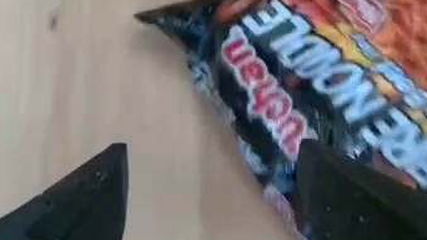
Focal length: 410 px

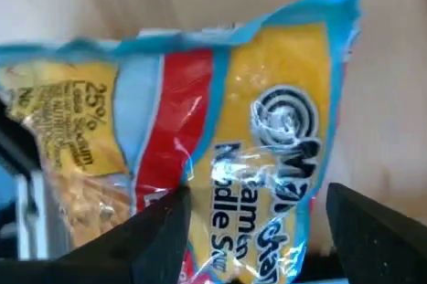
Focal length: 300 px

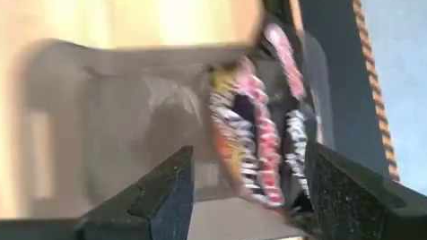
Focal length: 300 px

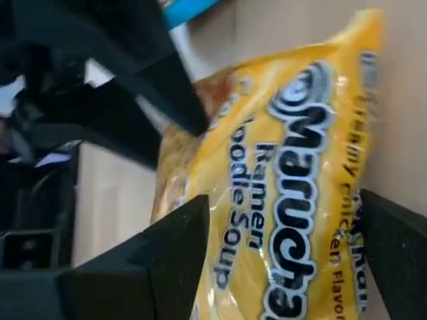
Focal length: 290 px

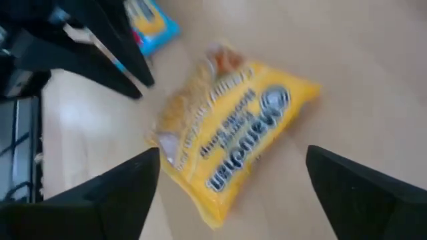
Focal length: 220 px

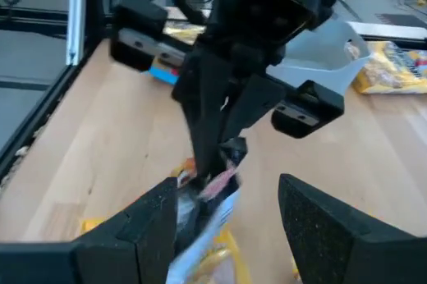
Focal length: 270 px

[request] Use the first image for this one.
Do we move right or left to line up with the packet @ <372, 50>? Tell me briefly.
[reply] Right for the packet @ <372, 50>.
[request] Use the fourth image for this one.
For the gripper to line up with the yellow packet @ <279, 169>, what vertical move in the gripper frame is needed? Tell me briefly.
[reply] Roughly 2.0cm up.
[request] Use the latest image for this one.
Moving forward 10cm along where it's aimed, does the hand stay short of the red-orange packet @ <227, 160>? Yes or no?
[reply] no
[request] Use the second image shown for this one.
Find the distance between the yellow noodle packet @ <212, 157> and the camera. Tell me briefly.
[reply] Estimated at 9.0cm.
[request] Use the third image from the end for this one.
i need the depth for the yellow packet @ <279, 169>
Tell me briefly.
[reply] It's roughly 9.5cm from the lens.
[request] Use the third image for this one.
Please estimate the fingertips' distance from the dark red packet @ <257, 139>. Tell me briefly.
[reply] Looks like 8.1cm.
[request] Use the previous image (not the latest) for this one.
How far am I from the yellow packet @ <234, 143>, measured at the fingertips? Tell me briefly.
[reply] roughly 7.1cm
